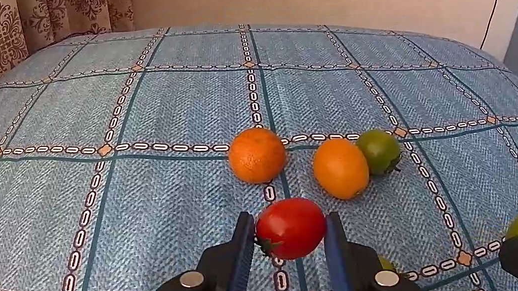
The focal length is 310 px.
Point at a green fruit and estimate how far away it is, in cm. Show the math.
Location: (377, 145)
Edge pixels: (370, 130), (390, 170)
Size in the image = sqrt((390 - 370)^2 + (170 - 130)^2) = 45 px
Actual size ≈ 3.3 cm
Distance from the camera = focal length * actual size / size in the image = 310 * 3.3 / 45 = 22.7 cm
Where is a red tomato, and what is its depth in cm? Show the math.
Location: (291, 226)
Edge pixels: (285, 199), (296, 258)
Size in the image = sqrt((296 - 285)^2 + (258 - 199)^2) = 60 px
Actual size ≈ 2.3 cm
Distance from the camera = focal length * actual size / size in the image = 310 * 2.3 / 60 = 11.9 cm
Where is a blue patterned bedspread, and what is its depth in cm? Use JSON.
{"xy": [86, 177], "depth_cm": 19.0}
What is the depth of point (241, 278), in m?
0.086
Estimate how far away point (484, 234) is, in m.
0.185
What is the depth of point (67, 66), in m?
0.309
